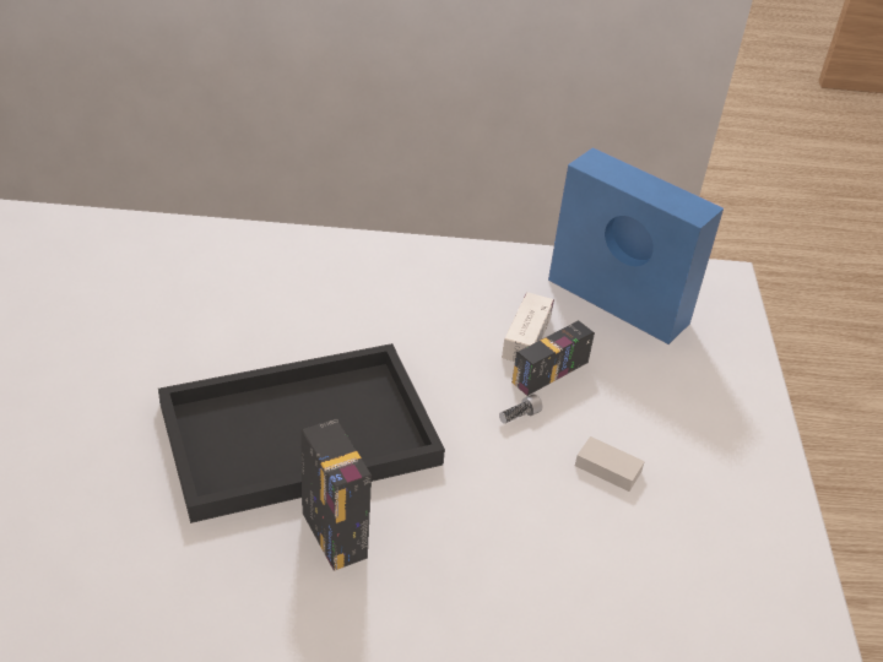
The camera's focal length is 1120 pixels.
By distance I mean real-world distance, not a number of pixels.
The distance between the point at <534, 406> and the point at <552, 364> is 0.043 m.
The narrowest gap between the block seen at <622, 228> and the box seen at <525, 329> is 0.043 m.
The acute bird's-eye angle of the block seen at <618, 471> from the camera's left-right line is 31 degrees.
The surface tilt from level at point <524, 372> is 90 degrees.
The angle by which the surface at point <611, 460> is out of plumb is 90 degrees.
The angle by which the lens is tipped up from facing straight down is 49 degrees.
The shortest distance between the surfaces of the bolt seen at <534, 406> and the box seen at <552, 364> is 0.008 m.
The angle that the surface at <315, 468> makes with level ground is 89 degrees.
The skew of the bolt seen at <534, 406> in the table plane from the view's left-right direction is 34 degrees.
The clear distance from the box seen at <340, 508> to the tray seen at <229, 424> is 0.011 m.
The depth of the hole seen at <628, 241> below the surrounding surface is 0.012 m.
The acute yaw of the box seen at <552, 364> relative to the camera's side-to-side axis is 39 degrees.
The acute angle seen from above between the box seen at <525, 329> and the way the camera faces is 16 degrees.
